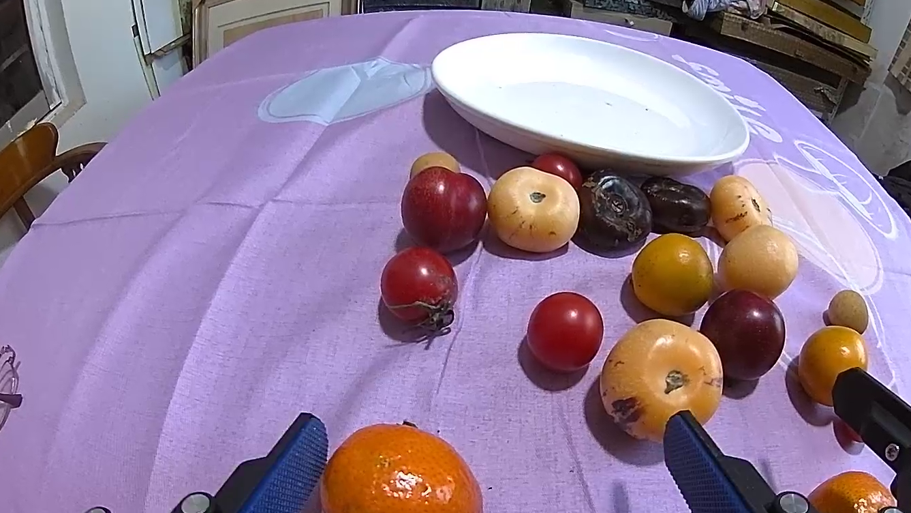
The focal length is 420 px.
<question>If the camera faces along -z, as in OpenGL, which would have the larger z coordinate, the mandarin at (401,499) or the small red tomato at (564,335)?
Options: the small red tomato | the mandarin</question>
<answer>the mandarin</answer>
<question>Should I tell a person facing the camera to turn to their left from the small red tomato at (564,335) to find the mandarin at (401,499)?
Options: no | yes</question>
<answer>no</answer>
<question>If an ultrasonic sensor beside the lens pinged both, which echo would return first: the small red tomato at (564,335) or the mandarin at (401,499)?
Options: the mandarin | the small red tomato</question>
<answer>the mandarin</answer>
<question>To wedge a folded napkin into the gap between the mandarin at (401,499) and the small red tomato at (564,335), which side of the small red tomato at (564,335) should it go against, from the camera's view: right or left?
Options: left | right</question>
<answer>left</answer>
